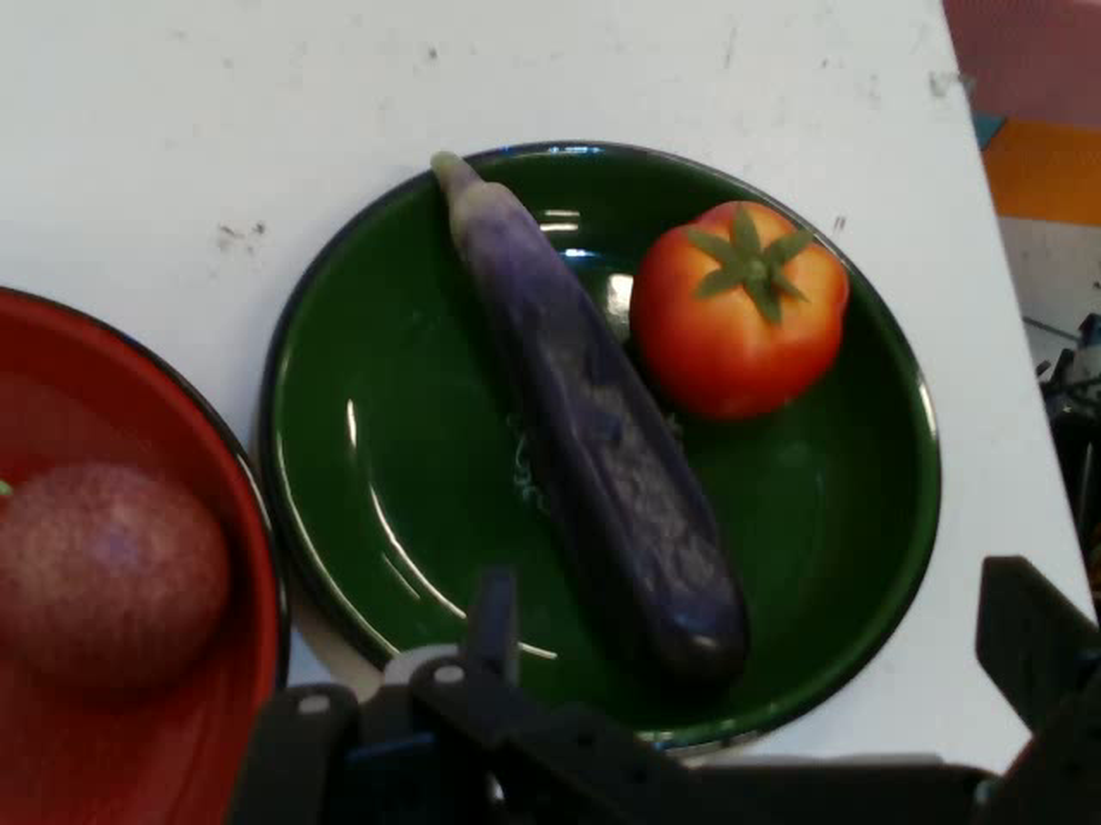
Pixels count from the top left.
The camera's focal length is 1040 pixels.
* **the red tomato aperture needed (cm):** 7.3
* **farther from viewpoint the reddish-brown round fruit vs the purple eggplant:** purple eggplant
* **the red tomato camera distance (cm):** 33.5
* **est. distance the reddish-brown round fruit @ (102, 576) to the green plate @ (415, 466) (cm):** 11.2
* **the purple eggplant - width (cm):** 4.5
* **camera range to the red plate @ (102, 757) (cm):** 30.2
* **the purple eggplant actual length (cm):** 18.1
